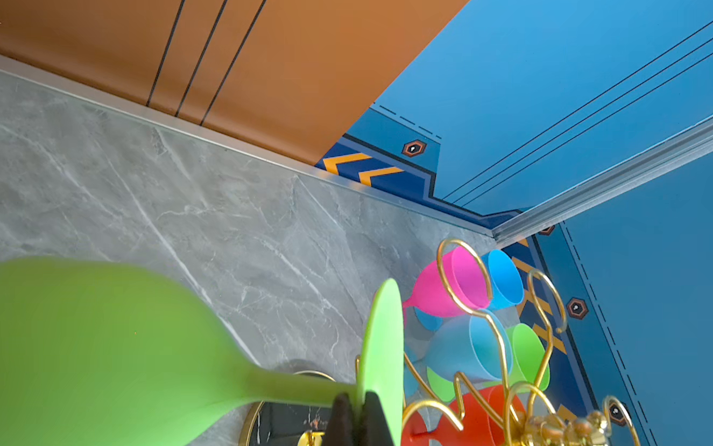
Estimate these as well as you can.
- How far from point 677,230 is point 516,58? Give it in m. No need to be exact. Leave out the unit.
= 0.51
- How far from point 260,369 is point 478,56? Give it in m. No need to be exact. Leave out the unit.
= 0.52
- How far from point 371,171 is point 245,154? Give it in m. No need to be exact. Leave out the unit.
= 0.25
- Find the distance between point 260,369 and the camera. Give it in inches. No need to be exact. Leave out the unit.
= 4
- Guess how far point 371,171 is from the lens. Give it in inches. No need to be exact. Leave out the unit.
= 28
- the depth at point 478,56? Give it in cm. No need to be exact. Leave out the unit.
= 51
